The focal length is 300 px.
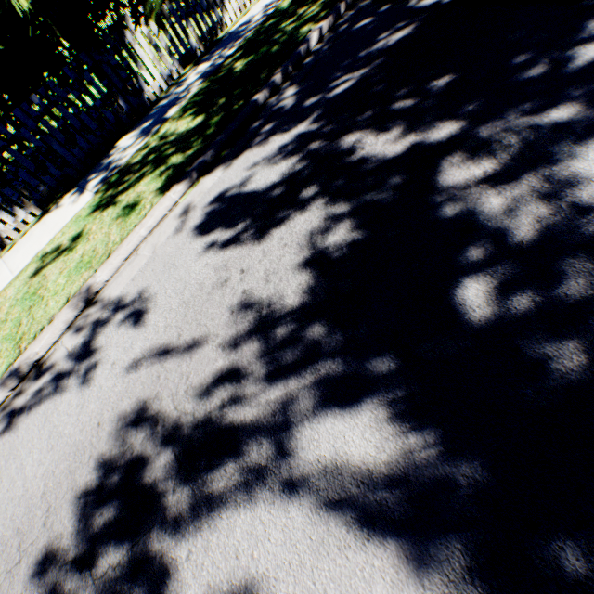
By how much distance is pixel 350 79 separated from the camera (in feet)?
12.2

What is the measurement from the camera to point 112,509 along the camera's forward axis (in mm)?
2055

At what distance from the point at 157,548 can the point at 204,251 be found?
240 centimetres

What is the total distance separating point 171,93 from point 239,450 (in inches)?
277

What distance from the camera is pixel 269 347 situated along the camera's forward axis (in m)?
2.20

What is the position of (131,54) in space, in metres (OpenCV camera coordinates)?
(-3.25, -4.76, 5.82)

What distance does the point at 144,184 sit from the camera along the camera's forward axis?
434 centimetres

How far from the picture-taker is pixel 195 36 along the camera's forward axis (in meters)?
6.54

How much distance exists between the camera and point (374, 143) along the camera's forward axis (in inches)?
114

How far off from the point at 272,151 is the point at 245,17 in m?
5.67

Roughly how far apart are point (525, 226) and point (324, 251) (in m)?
1.35

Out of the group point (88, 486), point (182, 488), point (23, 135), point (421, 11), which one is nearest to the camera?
point (182, 488)

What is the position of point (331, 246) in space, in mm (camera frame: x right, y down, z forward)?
(287, -417, 2449)

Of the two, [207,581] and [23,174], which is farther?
[23,174]

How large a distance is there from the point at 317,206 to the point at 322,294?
38.3 inches

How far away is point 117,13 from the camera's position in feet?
15.8

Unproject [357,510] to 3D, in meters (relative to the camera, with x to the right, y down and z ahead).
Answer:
(0.31, 1.08, 1.50)

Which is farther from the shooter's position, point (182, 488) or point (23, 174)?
point (23, 174)

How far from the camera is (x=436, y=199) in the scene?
227 centimetres

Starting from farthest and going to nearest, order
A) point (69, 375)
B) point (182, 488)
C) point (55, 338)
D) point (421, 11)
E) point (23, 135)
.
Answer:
point (23, 135) > point (421, 11) > point (55, 338) > point (69, 375) > point (182, 488)

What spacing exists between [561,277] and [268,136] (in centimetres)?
343

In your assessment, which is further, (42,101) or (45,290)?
(42,101)

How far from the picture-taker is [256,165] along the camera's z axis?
3.57 metres
